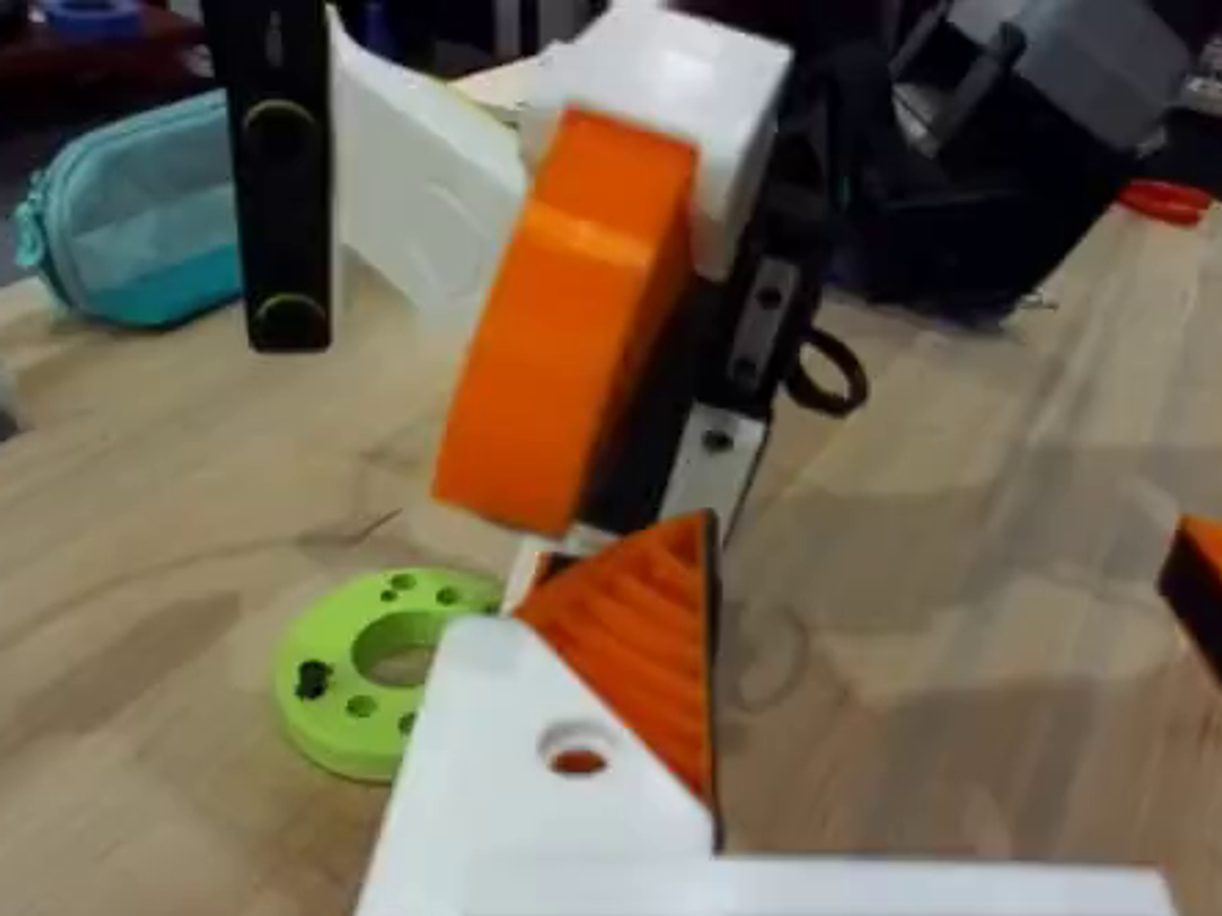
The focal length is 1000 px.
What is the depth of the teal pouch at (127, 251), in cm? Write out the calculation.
Physical size ≈ 10.6 cm
Opposite edges: (116, 122), (134, 325)
Apparent size = sqrt((134 - 116)^2 + (325 - 122)^2) = 204 px
Distance = focal length * physical size / apparent size = 1000 * 10.6 / 204 = 52.0 cm
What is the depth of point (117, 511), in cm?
43.0
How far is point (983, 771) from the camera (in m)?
0.360
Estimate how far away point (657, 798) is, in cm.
10.4
